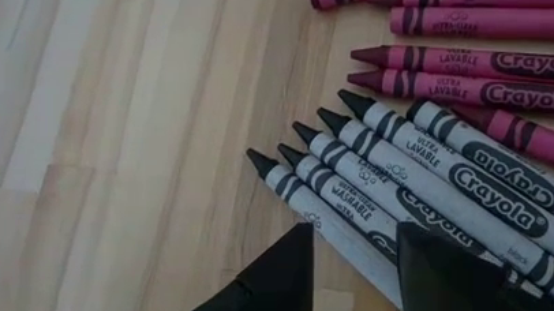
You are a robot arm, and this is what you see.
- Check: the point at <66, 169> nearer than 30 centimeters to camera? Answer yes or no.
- Yes
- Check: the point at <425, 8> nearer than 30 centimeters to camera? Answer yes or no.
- Yes
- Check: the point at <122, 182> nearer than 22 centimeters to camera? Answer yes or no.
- Yes
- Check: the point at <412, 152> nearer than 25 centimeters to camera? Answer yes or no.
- Yes
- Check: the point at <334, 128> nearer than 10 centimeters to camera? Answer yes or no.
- No
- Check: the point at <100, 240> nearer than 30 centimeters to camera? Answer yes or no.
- Yes
